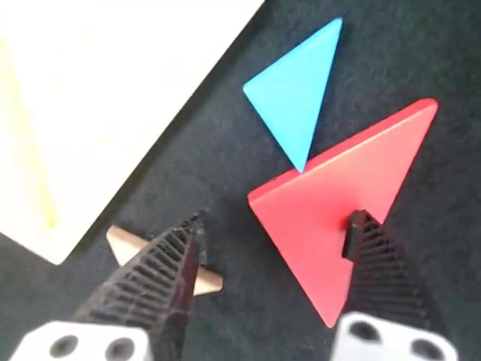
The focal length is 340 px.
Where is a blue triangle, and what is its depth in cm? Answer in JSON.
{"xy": [297, 91], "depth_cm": 10.6}
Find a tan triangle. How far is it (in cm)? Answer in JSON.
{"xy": [122, 243], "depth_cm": 12.8}
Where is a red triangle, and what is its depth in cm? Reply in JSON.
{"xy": [341, 188], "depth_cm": 12.1}
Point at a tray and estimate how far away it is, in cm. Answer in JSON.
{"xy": [113, 98], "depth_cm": 10.8}
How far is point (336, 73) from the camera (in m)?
0.111
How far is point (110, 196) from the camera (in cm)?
12.0
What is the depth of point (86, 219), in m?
0.124
